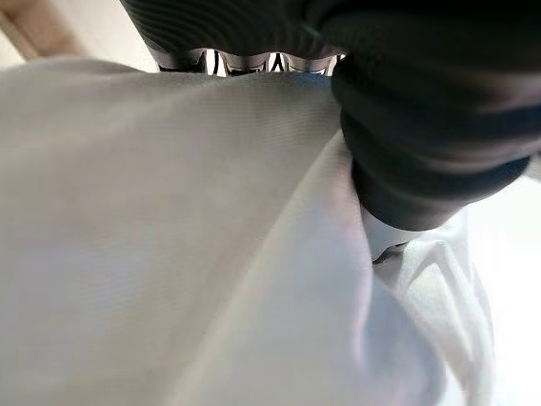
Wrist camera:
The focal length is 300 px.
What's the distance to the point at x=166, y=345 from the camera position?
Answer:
7.5 cm
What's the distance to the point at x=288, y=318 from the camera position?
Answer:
7.1 cm
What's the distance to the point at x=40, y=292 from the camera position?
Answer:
8.3 cm
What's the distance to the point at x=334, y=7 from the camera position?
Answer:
4.8 cm
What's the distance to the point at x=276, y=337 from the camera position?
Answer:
7.0 cm
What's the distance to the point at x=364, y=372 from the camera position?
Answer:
6.7 cm
